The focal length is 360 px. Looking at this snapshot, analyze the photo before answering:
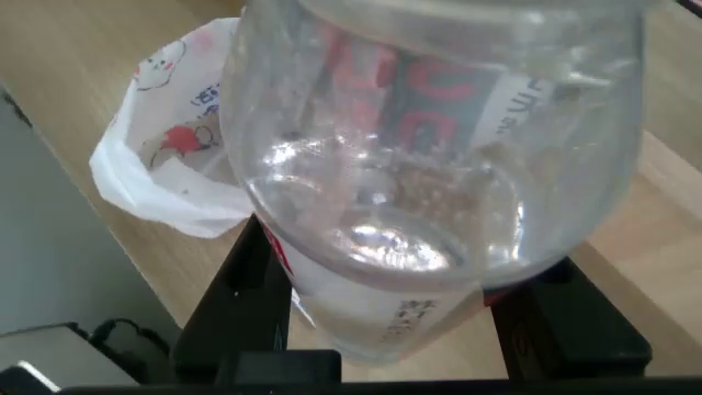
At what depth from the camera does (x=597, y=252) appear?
1.318 feet

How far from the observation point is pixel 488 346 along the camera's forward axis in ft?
1.226

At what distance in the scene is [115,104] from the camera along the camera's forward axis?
0.424 metres
